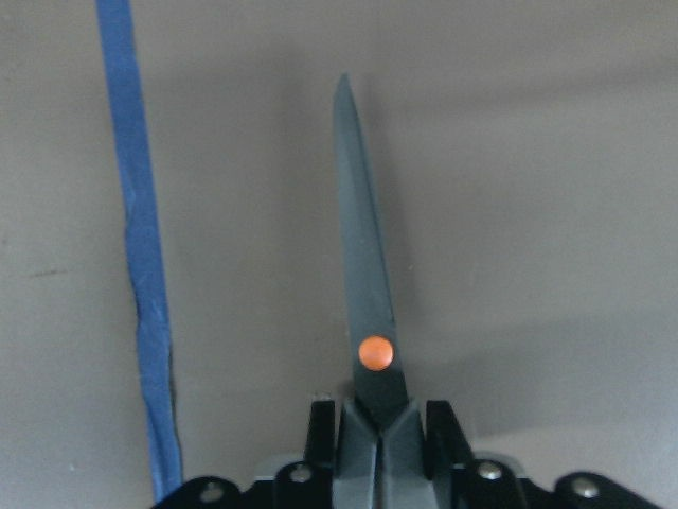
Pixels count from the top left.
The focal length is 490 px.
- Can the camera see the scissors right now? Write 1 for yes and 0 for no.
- 1
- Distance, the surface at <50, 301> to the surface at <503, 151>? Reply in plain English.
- About 15.0 cm, straight-line.
